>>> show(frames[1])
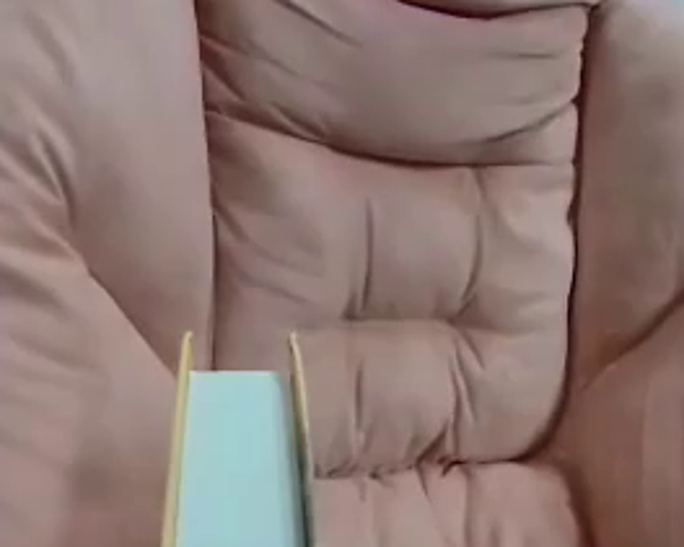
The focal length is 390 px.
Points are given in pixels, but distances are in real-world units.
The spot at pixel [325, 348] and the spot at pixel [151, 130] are 206 mm apart.
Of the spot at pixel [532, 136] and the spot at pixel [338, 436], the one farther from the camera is the spot at pixel [532, 136].
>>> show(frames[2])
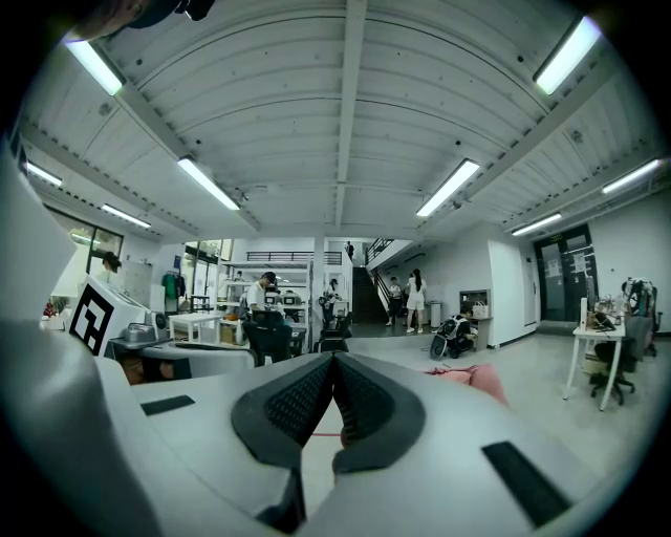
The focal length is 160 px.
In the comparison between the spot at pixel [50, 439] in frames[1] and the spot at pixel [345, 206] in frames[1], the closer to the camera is the spot at pixel [50, 439] in frames[1].
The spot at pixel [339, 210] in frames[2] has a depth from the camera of 2692 mm.
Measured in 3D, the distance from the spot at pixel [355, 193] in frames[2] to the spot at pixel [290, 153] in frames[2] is 1209 mm.
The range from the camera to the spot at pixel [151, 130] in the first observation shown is 213 mm.
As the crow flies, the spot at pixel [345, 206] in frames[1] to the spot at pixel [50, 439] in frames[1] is 264 mm.
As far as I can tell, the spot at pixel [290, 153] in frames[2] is 1616 mm from the camera.
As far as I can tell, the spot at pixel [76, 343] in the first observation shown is 147 mm from the camera.
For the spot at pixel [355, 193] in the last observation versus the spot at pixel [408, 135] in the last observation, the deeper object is the spot at pixel [355, 193] in the last observation.
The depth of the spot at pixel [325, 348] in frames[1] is 321 mm.
